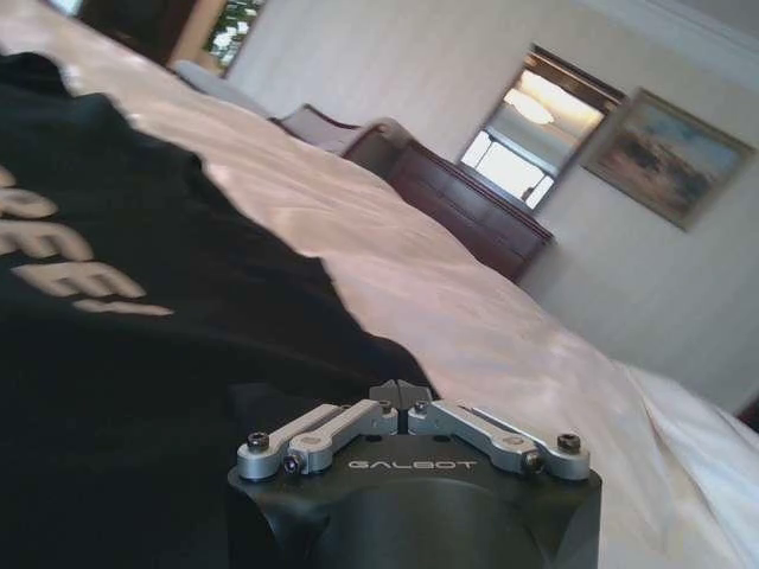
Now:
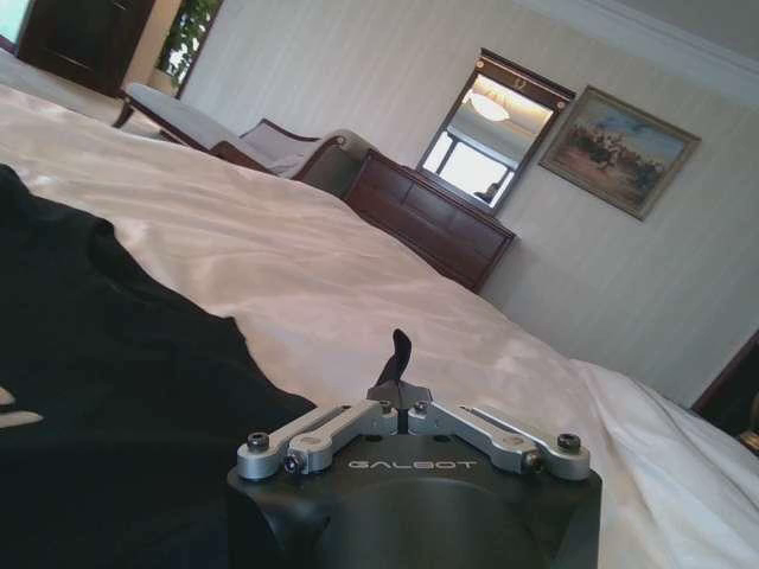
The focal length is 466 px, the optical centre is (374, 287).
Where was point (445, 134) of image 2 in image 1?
[483, 133]
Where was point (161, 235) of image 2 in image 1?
[242, 181]
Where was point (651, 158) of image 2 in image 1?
[702, 167]
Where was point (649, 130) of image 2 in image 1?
[701, 138]
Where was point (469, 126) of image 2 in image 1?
[508, 126]
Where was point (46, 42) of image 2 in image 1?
[105, 16]
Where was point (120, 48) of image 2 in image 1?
[170, 26]
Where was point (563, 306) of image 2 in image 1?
[596, 313]
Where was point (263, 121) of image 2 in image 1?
[306, 106]
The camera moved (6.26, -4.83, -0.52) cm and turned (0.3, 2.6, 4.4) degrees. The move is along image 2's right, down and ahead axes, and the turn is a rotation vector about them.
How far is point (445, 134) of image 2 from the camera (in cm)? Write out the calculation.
Match in image 1: (483, 133)
Lens distortion: small
With the camera's turn undone = (483, 133) rotated by (-0.3, -2.6, -4.4) degrees = (449, 130)
Parallax in x = 449 - 445 = 4 px, too small to triangulate
Depth by eye ~ 331.7 cm
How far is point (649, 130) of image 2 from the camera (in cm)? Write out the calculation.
Match in image 1: (701, 138)
Lens distortion: small
With the camera's turn undone = (701, 138) rotated by (-0.3, -2.6, -4.4) degrees = (658, 122)
Parallax in x = 658 - 649 = 9 px, too small to triangulate
Depth by eye ~ 292.0 cm
